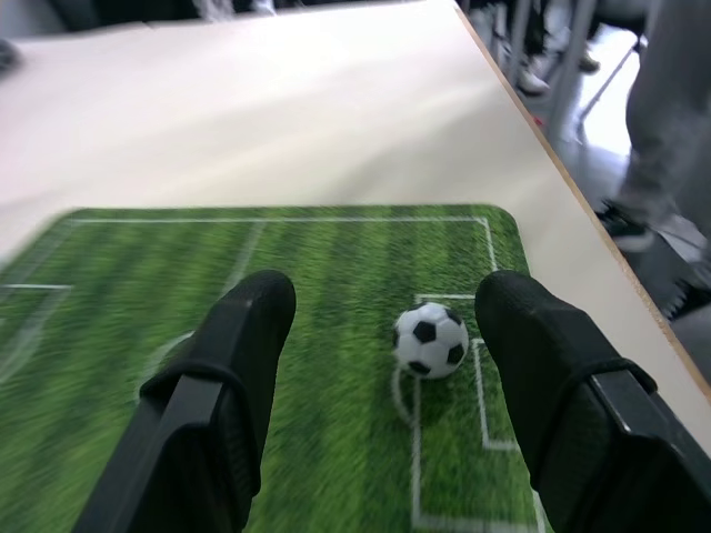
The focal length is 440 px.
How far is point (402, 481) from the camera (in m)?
0.120
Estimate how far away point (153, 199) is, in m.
0.262
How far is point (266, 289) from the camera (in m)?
0.093
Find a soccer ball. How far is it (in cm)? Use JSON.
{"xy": [430, 338], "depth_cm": 13.6}
